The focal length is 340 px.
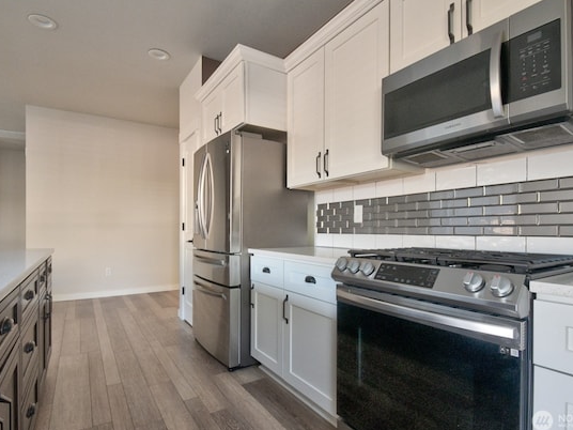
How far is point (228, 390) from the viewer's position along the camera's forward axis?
2.12 meters

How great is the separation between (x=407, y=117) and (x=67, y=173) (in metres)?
4.88

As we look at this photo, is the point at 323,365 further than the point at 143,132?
No

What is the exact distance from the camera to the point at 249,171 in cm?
242

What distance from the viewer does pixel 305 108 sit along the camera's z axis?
235cm

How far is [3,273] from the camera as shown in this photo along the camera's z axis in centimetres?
132

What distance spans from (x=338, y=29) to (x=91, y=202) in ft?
14.5

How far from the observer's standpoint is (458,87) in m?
1.37

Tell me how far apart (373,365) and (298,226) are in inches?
55.5

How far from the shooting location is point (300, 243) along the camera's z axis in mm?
2611

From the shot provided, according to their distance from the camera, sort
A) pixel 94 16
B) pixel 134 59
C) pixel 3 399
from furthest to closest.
pixel 134 59
pixel 94 16
pixel 3 399

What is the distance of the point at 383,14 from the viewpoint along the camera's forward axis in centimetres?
175

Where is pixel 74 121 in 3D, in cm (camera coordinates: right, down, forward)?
(-297, -131, 488)

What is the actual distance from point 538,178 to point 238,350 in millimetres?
2030

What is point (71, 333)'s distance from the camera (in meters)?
3.31

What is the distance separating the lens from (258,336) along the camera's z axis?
2.32 m

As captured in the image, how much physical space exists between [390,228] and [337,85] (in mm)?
921

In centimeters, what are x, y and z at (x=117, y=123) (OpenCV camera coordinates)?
(-252, -136, 516)

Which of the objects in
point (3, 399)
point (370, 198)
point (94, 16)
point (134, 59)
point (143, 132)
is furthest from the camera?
point (143, 132)

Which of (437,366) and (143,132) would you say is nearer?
(437,366)

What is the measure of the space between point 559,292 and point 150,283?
535 centimetres

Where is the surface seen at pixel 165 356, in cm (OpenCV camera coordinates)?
(-95, 112, 270)

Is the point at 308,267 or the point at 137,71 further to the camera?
the point at 137,71
